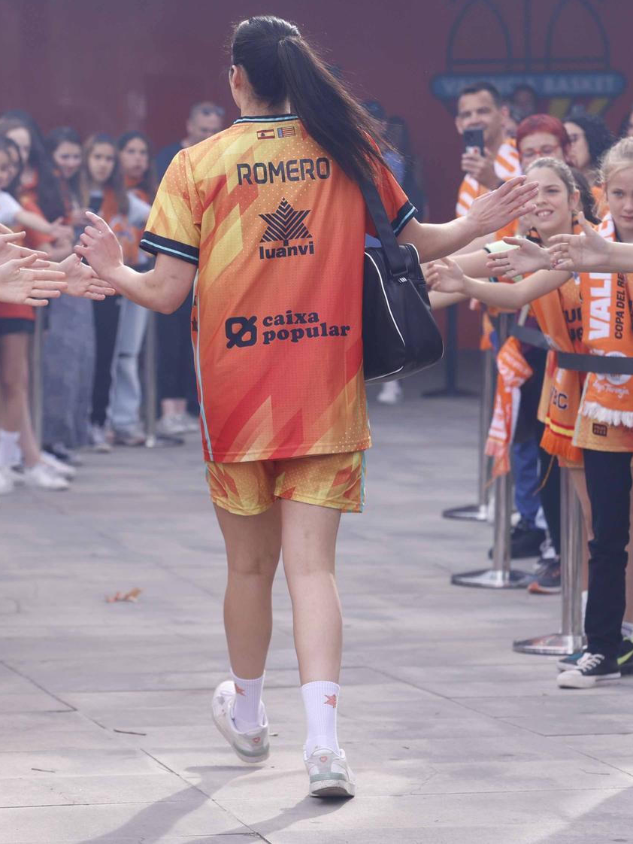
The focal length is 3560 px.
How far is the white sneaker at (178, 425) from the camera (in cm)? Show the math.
Edges: (157, 427), (199, 421)
Real span parallel to the image plane ≈ 30.9 cm
Span in the image = √((199 − 157)² + (427 − 421)²) = 42 px
Depth = focal length × real span / span in the image = 3560 × 30.9 / 42 = 2619.1 cm
